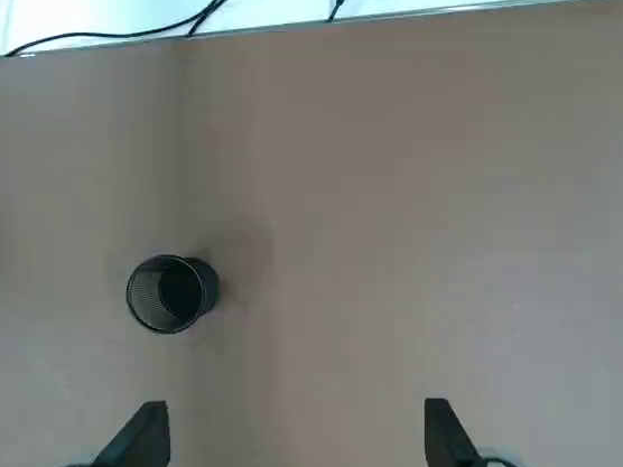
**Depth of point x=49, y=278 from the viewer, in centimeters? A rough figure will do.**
59

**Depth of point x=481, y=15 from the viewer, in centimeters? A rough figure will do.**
59

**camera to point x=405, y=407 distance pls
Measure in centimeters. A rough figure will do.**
57

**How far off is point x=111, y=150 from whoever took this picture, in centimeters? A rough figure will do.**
60

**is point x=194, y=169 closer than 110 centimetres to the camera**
Yes

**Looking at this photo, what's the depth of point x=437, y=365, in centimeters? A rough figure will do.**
57

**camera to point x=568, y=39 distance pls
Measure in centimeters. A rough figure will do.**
58

